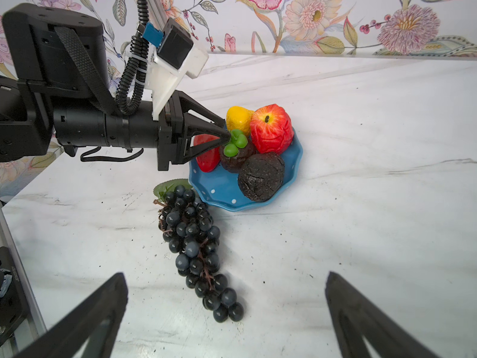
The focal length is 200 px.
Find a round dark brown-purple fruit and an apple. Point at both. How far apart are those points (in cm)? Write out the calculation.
Round dark brown-purple fruit: at (261, 176), depth ~ 26.6 cm
Apple: at (271, 124), depth ~ 29.8 cm
Difference across the image ~ 7.3 cm
Depth difference = 29.8 - 26.6 = 3.2 cm
Distance = sqrt(difference across the image**2 + depth difference**2) = sqrt(7.3**2 + 3.2**2) = 8.0 cm
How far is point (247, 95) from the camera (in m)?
0.48
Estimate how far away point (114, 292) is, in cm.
8.7
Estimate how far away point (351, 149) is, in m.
0.32
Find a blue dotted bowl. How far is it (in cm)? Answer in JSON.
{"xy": [215, 185], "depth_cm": 34.9}
